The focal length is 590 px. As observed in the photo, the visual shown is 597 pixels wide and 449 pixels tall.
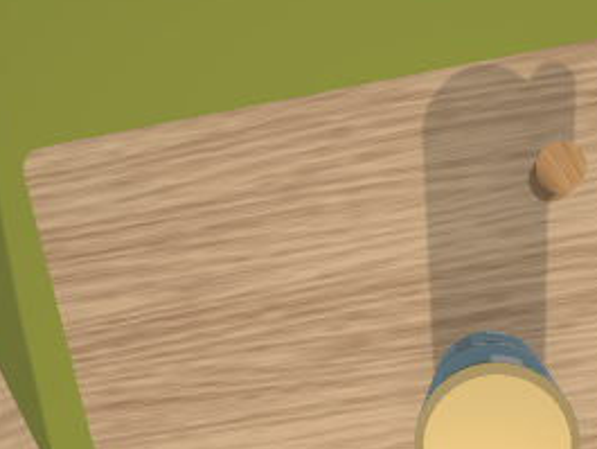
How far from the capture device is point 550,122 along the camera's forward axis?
32.2cm

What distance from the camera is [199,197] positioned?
1.245ft

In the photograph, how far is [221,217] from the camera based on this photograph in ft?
1.230

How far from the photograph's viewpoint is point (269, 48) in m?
0.372

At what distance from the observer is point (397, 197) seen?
34.5cm

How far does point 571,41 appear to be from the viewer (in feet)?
1.059

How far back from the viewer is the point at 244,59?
376 millimetres
